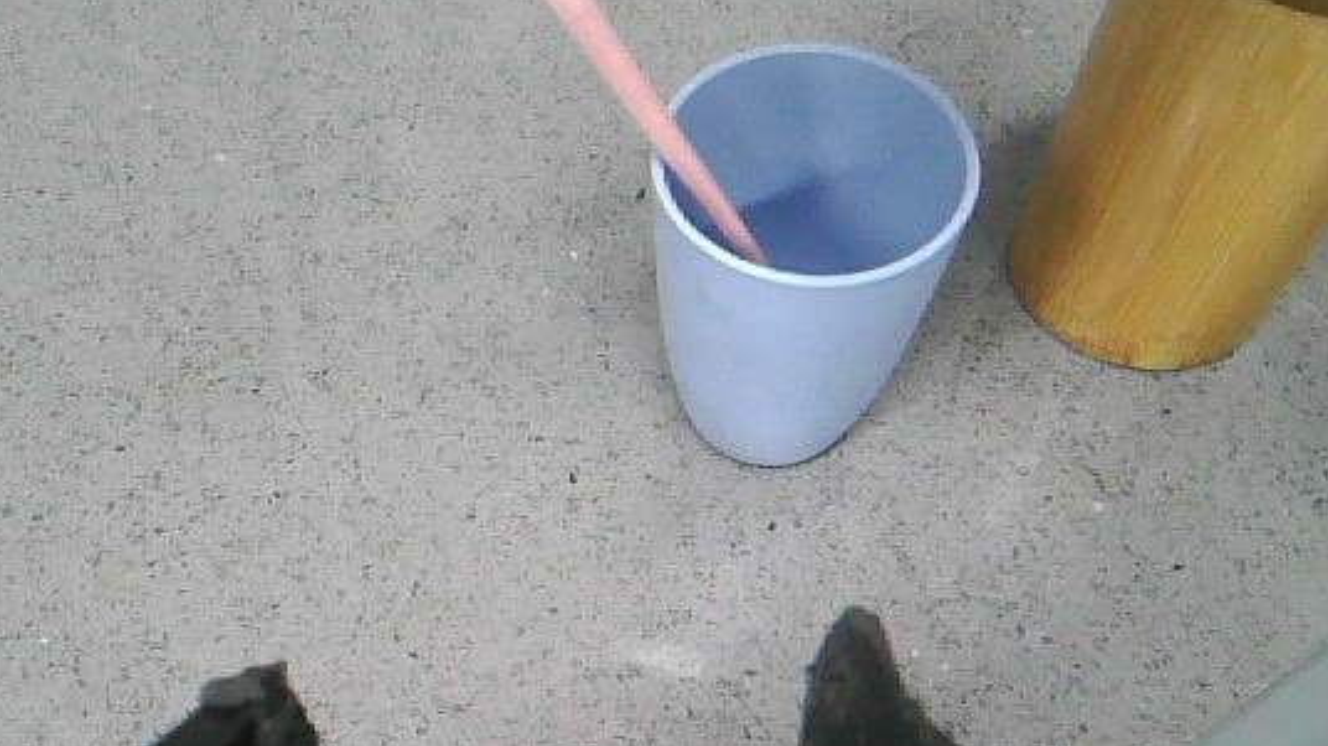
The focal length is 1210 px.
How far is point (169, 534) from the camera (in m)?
0.37
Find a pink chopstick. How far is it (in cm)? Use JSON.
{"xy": [657, 130], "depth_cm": 27.9}
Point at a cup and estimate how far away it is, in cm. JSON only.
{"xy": [843, 157], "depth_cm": 33.1}
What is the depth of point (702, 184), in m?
0.30
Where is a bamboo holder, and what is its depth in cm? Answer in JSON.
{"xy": [1207, 154], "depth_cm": 31.2}
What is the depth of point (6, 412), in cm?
39.2
